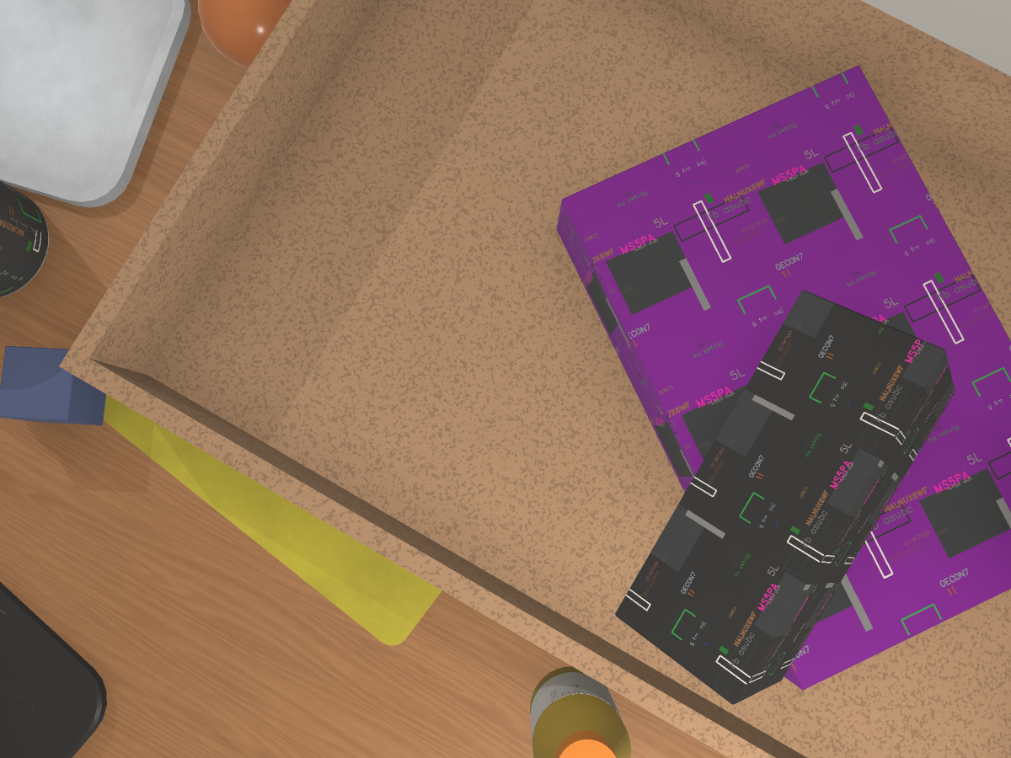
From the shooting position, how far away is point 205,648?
1.619 feet

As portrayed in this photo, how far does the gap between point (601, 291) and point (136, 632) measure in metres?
0.348

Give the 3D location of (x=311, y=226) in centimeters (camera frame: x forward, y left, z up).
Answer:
(52.2, 12.5, 9.8)

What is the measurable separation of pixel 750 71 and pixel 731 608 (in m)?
0.353

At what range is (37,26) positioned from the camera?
0.541m

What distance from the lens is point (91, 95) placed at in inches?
21.05

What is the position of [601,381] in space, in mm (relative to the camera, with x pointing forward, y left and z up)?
(508, -60, -2)

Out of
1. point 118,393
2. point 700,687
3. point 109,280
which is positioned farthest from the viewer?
point 109,280

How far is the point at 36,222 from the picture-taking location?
0.510 metres

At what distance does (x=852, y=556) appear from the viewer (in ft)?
1.355

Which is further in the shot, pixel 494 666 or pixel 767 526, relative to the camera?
pixel 494 666

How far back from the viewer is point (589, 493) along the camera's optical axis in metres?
0.500

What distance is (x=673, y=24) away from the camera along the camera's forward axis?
1.762 ft

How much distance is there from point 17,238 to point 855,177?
494mm

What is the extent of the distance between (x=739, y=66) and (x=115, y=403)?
1.495ft

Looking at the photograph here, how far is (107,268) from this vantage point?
523mm

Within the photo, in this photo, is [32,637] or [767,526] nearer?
[767,526]
